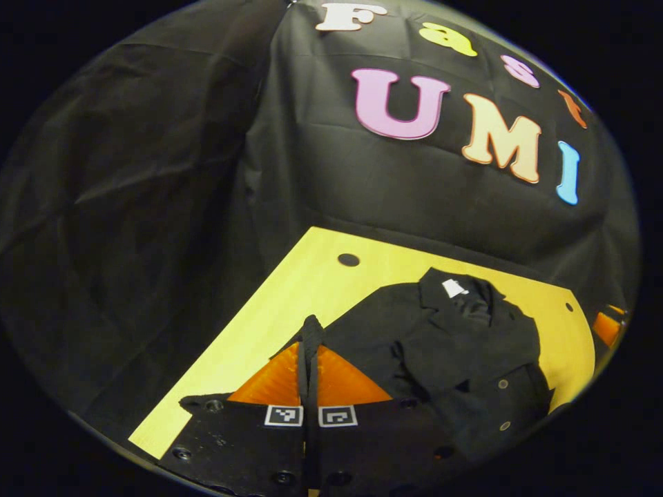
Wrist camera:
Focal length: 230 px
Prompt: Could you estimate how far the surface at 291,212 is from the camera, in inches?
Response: 32.7 in, roughly.

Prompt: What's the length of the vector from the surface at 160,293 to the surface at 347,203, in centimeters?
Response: Around 65.1 cm, point to point.

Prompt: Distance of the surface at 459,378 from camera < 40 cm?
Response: yes

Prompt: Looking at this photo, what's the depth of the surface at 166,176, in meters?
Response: Its depth is about 0.330 m.

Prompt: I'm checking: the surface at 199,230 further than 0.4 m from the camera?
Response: yes

